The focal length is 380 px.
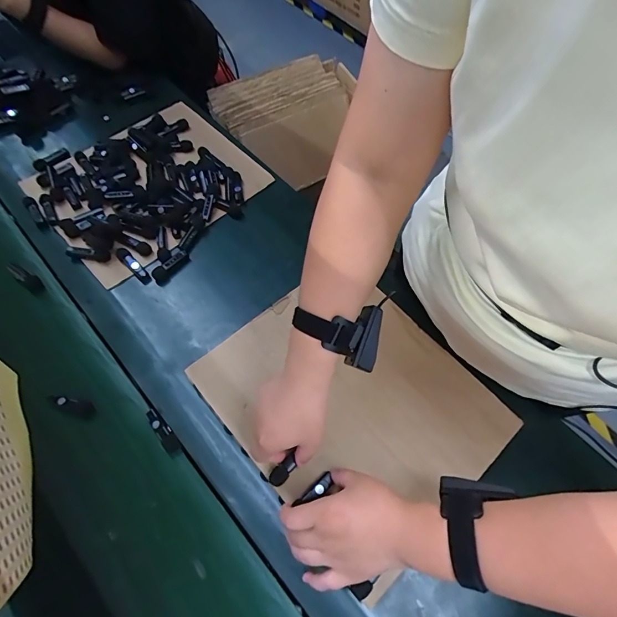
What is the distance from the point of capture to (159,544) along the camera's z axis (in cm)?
45.1

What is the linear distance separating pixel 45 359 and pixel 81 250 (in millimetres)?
175

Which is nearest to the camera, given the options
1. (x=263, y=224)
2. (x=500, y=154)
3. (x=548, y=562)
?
(x=500, y=154)

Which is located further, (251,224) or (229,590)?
(251,224)

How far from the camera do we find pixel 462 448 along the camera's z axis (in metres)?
0.499

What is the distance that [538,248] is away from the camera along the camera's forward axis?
0.239 meters

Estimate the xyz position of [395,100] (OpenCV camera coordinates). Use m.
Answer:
(0.062, -0.149, 0.272)

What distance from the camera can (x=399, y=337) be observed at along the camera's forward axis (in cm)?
55.7

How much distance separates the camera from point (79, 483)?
46.3cm

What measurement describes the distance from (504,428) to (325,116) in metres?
0.794

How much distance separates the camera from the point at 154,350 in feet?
1.802

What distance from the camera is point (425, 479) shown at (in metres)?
0.477

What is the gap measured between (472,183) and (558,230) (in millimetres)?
61

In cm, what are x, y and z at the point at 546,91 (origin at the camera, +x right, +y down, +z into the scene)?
(11.9, -10.9, 19.1)

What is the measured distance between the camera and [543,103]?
195 mm

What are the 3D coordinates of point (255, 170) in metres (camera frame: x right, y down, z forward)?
(-0.100, -0.260, 0.715)

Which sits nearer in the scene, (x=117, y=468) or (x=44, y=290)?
(x=117, y=468)

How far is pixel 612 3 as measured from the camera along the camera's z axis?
157mm

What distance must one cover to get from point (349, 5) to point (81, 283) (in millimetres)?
1705

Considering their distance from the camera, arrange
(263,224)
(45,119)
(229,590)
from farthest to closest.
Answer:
(45,119), (263,224), (229,590)

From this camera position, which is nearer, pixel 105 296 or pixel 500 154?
pixel 500 154

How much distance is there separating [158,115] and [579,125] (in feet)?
2.443

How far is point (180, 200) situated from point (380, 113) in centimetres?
47.5
